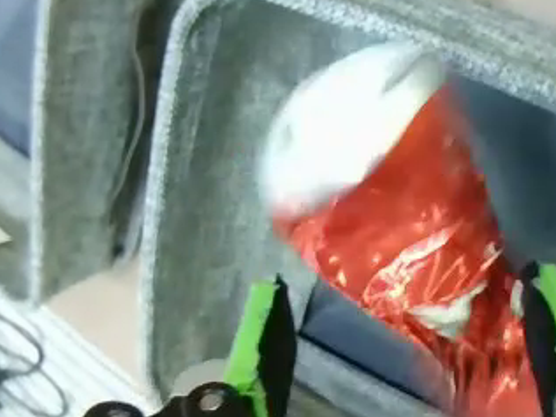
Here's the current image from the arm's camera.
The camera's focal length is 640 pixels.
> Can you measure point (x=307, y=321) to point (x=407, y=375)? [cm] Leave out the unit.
6.1
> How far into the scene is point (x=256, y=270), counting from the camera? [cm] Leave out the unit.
33.3
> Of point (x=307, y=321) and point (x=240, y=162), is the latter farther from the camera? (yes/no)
No
